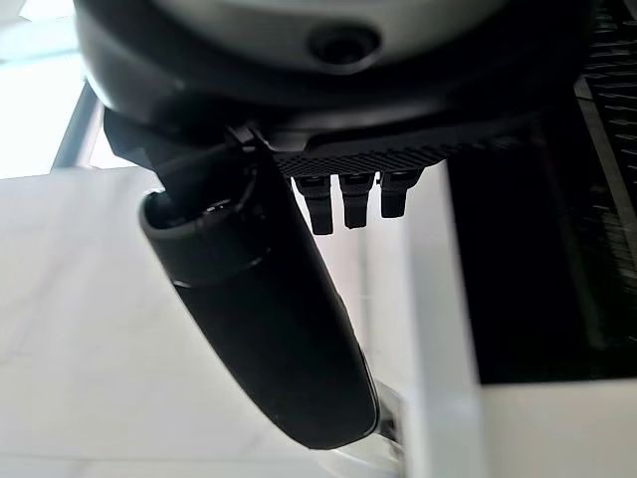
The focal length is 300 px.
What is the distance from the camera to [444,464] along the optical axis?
19.5 cm

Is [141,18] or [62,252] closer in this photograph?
[141,18]

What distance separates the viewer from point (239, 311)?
63 millimetres

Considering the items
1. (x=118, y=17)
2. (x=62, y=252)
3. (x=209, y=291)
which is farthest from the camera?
(x=62, y=252)

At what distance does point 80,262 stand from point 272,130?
1.091 m

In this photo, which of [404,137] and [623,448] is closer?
[404,137]

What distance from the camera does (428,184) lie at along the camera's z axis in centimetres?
25.8

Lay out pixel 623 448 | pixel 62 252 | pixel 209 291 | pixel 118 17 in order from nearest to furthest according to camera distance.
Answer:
pixel 118 17
pixel 209 291
pixel 623 448
pixel 62 252

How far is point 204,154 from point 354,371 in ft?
0.223

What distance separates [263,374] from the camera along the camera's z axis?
0.240 feet

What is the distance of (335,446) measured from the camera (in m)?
0.097

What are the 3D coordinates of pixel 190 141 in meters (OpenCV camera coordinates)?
(-0.022, -0.019, 0.052)

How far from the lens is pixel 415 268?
239 mm

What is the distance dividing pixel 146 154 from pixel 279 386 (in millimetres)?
60

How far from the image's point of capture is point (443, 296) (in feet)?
0.742

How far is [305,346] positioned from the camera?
7.1cm

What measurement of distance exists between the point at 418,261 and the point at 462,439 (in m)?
0.123

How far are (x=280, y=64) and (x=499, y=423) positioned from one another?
0.250 metres

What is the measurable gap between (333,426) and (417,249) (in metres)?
0.179

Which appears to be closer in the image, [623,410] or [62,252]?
[623,410]

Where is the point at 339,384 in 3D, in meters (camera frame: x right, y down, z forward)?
(0.006, 0.037, 0.082)

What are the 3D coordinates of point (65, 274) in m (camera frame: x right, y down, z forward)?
(-0.740, 0.074, 0.889)

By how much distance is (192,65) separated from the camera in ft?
0.138
